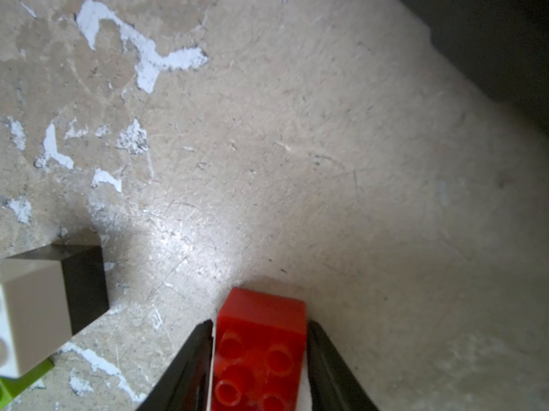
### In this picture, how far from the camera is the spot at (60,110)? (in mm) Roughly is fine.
roughly 98 mm

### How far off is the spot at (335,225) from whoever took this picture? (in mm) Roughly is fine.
roughly 92 mm

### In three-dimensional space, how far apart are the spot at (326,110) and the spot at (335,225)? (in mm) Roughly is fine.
roughly 40 mm

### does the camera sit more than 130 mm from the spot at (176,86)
no

